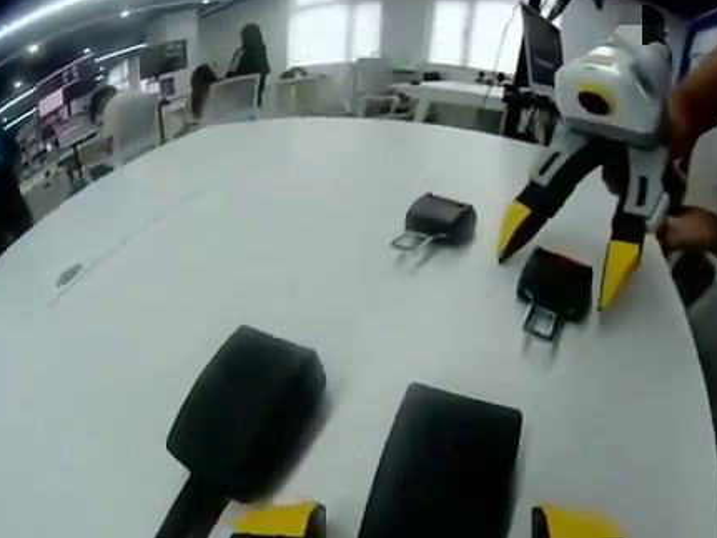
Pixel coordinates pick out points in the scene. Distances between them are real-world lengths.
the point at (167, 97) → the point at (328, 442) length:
4096 mm
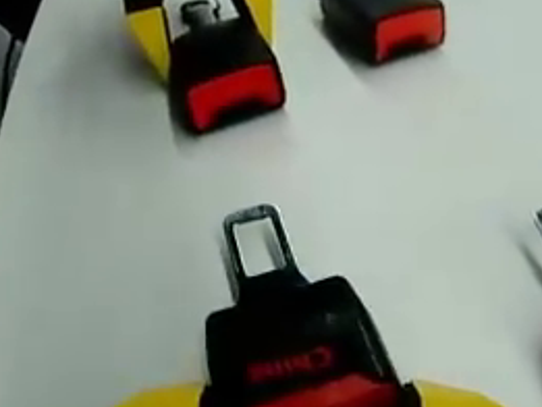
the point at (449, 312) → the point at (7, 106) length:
321 mm
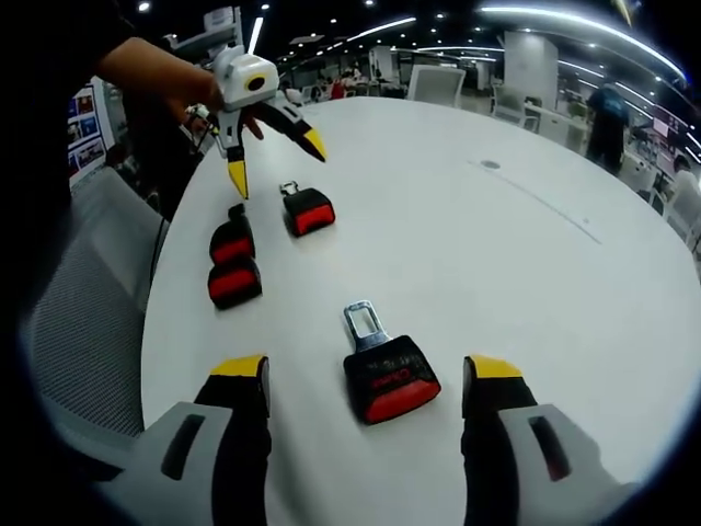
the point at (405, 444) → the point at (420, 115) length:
924 mm
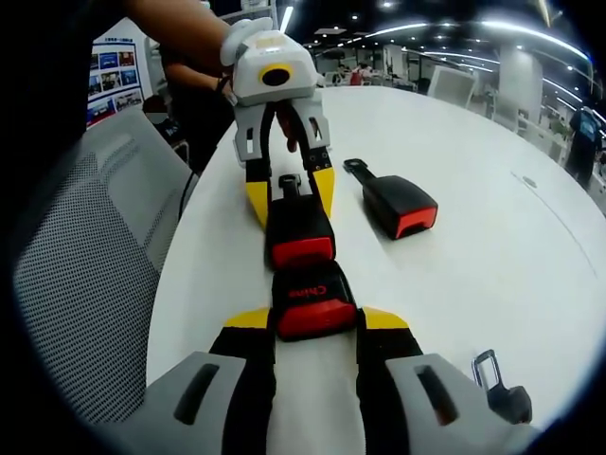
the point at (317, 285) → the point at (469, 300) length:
125 mm
